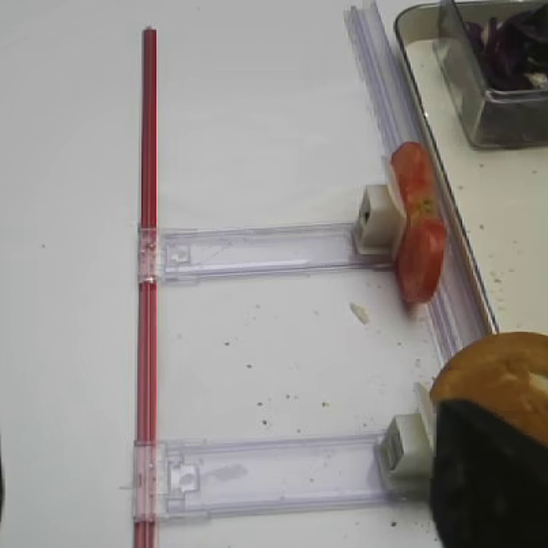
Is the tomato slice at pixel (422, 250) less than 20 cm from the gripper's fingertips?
nope
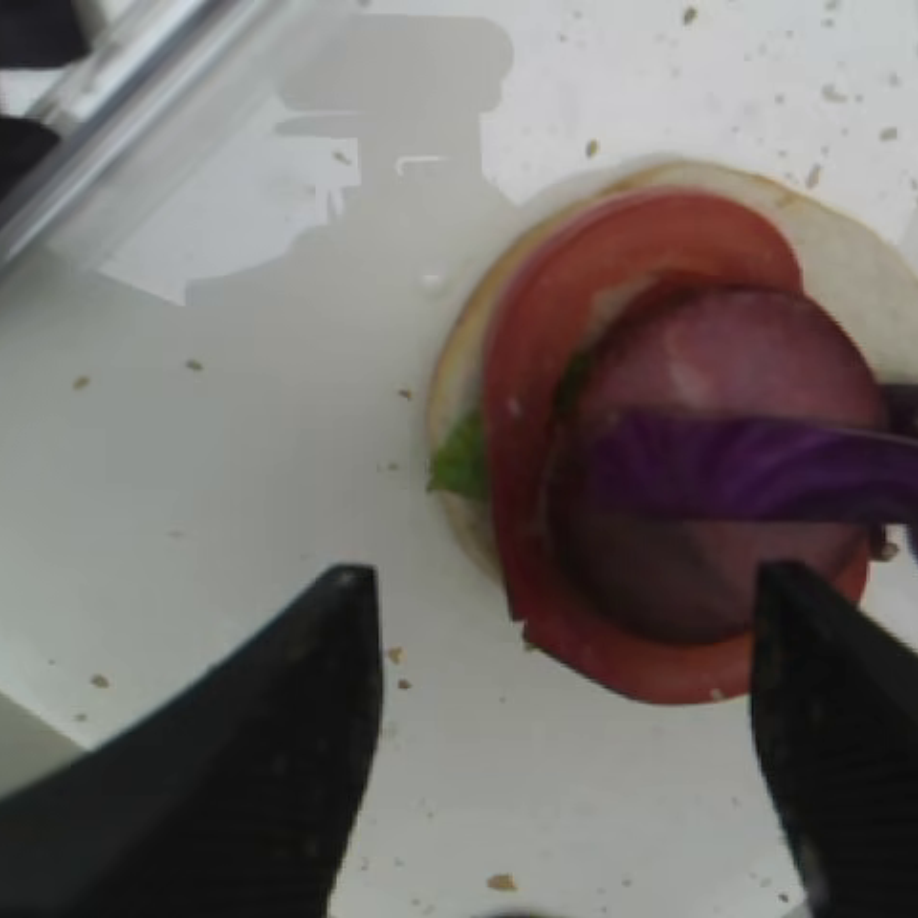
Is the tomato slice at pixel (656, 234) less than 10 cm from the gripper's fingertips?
yep
